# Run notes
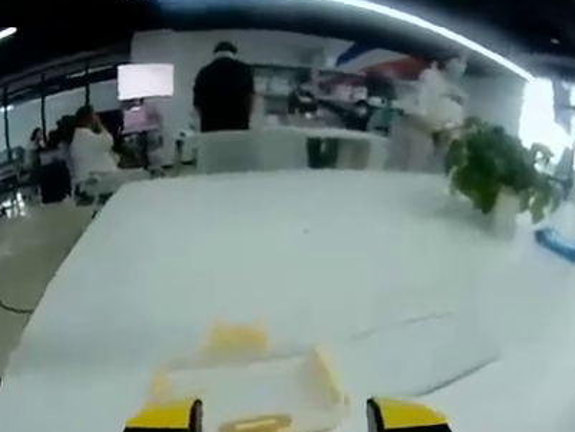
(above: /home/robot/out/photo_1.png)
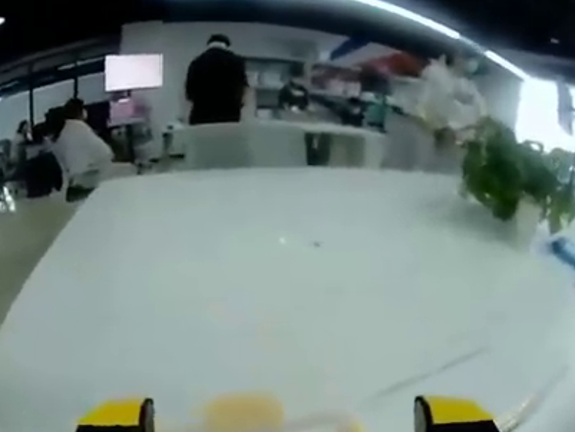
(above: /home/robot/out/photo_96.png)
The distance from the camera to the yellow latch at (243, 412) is 226 millimeters.
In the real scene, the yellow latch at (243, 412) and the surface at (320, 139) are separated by 3499 millimeters, point to point.
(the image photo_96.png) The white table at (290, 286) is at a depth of 425 millimeters.
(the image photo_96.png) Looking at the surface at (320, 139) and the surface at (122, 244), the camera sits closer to the surface at (122, 244).
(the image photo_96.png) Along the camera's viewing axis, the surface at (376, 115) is 4131 millimeters out.
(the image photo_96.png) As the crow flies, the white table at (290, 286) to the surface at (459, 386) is 264 millimeters.
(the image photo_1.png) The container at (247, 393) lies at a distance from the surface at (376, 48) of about 5380 millimeters.
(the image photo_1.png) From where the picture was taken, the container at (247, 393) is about 266 millimeters away.
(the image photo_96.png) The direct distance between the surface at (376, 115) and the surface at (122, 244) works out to 4226 millimeters.
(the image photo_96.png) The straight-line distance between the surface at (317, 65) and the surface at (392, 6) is 1594 millimeters.
